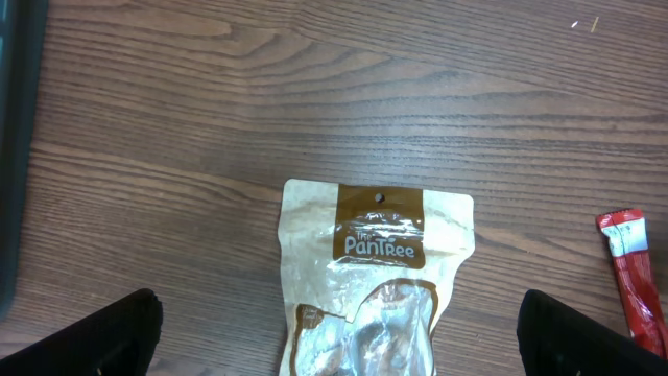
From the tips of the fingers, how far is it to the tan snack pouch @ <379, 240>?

Something like 169 millimeters.

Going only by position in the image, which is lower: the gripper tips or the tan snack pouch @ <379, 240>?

The gripper tips are lower in the image.

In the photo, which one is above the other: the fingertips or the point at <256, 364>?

The fingertips appear above the point at <256, 364> in the photo.

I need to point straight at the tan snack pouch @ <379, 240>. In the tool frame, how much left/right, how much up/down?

Move the gripper 34 millimeters to the right and 78 millimeters down.

